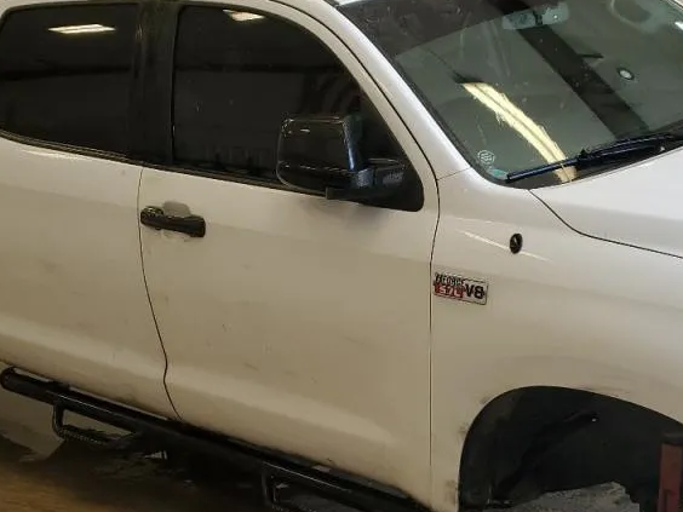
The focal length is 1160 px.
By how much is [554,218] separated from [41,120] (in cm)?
205

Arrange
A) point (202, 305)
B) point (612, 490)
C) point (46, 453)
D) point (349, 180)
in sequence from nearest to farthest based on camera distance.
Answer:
1. point (349, 180)
2. point (202, 305)
3. point (612, 490)
4. point (46, 453)

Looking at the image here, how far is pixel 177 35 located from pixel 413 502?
1581 mm

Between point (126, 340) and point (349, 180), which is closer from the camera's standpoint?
point (349, 180)

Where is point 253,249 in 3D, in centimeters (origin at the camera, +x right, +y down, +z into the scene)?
(-24, -2, 327)

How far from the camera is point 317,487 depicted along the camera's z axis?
10.8 feet

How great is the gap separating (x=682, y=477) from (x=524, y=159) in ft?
2.86

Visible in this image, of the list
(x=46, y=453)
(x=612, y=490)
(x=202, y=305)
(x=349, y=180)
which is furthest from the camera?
(x=46, y=453)

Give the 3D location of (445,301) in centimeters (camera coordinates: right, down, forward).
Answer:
(25, 11, 283)

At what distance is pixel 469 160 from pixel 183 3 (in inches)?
47.4

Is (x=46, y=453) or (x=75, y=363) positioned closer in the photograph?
(x=75, y=363)

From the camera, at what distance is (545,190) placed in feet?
8.98

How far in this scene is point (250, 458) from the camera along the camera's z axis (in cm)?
355

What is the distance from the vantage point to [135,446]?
488 centimetres

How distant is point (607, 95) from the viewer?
10.4 feet

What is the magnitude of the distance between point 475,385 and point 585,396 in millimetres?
269

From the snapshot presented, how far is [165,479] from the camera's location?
4581 millimetres

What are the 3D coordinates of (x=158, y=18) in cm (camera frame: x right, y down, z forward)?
(-56, -73, 367)

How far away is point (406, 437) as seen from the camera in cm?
301

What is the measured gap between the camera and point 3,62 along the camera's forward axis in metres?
4.24

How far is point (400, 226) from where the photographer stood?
116 inches

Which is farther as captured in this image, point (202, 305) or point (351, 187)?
point (202, 305)

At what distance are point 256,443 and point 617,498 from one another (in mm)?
1443
